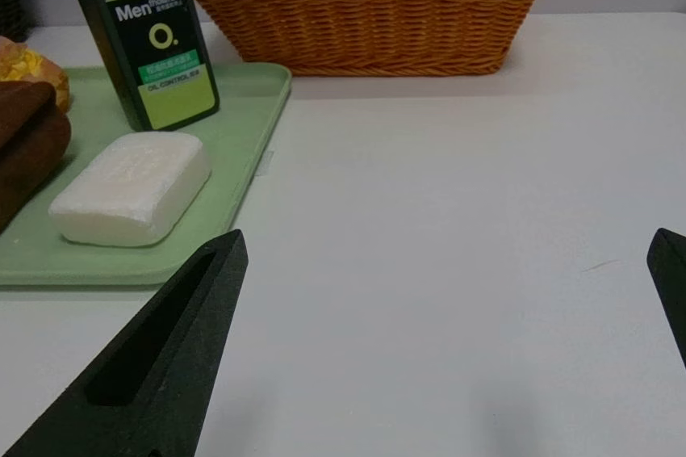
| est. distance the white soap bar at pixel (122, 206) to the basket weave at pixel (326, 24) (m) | 0.23 |
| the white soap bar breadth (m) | 0.09 |
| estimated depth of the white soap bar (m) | 0.27 |
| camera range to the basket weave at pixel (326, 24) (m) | 0.41 |
